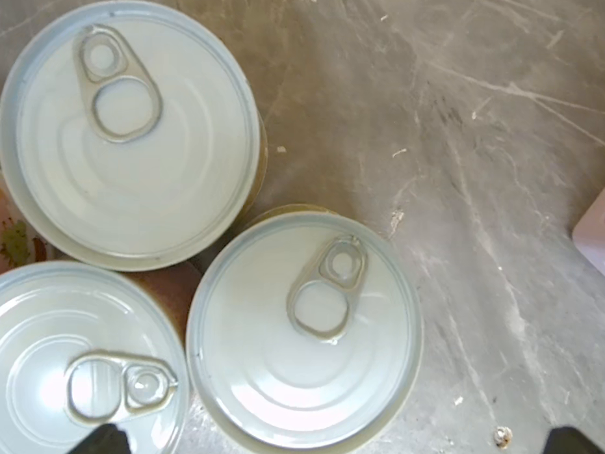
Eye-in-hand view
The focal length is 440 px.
Work out how far the mostly hidden can near x=128, y=124 is from the camera's viewpoint. Report lengths in millimetres. Roughly is fine. Answer in JSON. Answer: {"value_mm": 132}
Set the gripper width for the mostly hidden can near x=128, y=124: how wide is it? Report lengths in millimetres. Roughly is fine. Answer in JSON. Answer: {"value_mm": 74}
